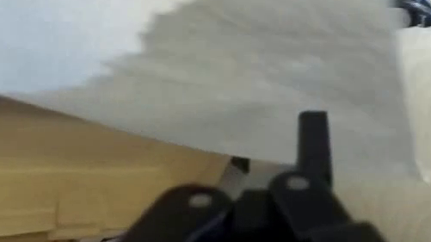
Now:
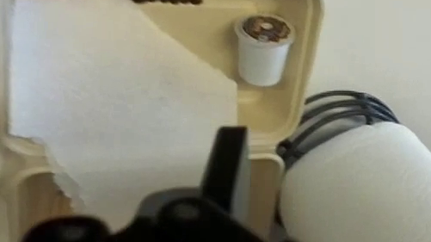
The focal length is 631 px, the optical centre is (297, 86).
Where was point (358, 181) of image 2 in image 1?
[425, 120]
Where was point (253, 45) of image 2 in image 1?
out of view
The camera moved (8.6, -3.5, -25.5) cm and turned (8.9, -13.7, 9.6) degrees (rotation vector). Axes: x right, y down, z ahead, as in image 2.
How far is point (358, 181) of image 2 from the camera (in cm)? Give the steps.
Match in image 1: (425, 120)
Lens distortion: small
Corrected for the turn = (425, 120) rotated by (-8.9, 13.7, -9.6) degrees = (610, 189)
Parallax in x = 610 − 358 = 252 px
Pixels from centre = 610 − 297 = 313 px
Depth = (focal length × move right − pixels from centre × move ahead) / parallax = (631 × 8.6 − 313 × (-25.5)) / 252 = (5426.6 − (-7981.5)) / 252 = 13408.1 / 252 = 53.2 cm
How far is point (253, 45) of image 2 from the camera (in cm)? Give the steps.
Match in image 1: out of view, so can't triangulate
Depth by eye ≈ 51.0 cm
